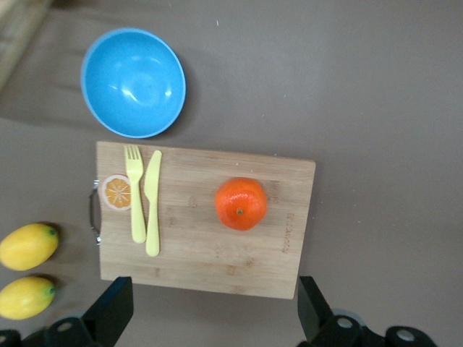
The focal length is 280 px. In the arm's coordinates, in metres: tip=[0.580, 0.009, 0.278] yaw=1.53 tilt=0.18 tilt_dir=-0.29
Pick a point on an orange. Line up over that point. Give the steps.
Orange: pixel (240, 198)
Spot straight below the gripper: (234, 171)
Offset right in the image ≈ 0.010 m
Offset up in the image ≈ -0.023 m
Image right, in the arm's axes = (cos(yaw), sin(yaw)) = (cos(1.53), sin(1.53)) = (0.041, 0.999)
Image up, in the arm's axes = (-sin(yaw), cos(yaw)) = (-0.999, 0.041)
Move = offset right · image right + offset up · image up = 0.010 · (0.041, 0.999) + (-0.023) · (-0.999, 0.041) = (0.023, 0.009) m
New position = tip + move = (0.580, 0.009) + (0.023, 0.009) = (0.603, 0.018) m
Length of the move = √(0.023² + 0.009²) = 0.025 m
Lined up already (within 0.02 m)? 0.025 ≥ 0.02, so no
